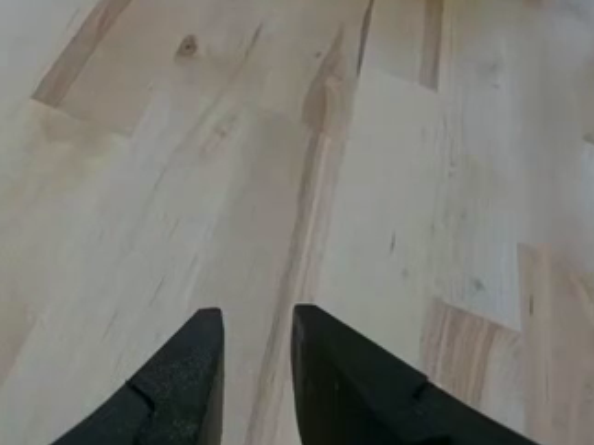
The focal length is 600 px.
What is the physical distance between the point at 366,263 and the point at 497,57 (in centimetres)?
19.0

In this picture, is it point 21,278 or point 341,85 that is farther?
point 341,85

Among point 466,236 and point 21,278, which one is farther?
point 466,236

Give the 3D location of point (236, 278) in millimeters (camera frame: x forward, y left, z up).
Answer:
(216, 23, -20)

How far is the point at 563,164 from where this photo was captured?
0.332m

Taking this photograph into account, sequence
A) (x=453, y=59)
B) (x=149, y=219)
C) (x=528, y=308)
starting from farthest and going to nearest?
1. (x=453, y=59)
2. (x=528, y=308)
3. (x=149, y=219)

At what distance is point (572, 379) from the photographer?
25.2 centimetres

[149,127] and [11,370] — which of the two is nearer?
[11,370]

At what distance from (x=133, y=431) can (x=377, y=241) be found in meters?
0.199

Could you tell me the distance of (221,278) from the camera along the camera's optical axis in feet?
0.701

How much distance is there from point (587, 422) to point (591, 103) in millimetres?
207

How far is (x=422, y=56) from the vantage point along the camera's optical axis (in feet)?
1.121

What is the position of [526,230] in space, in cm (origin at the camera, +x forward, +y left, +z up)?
(29.2, -10.4, -0.4)

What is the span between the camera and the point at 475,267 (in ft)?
0.871

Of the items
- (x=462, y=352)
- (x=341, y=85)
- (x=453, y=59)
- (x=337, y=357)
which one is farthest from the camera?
(x=453, y=59)

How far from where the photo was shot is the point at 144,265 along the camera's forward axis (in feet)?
0.670

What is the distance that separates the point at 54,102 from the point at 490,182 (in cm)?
20.4

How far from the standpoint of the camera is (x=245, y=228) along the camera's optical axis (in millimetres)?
230

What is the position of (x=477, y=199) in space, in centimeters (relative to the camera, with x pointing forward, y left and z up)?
(29.1, -8.1, 1.1)

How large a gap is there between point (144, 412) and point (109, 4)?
0.252 metres

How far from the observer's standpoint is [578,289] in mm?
282

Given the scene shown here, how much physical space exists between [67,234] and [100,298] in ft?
0.089

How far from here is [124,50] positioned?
25.8cm
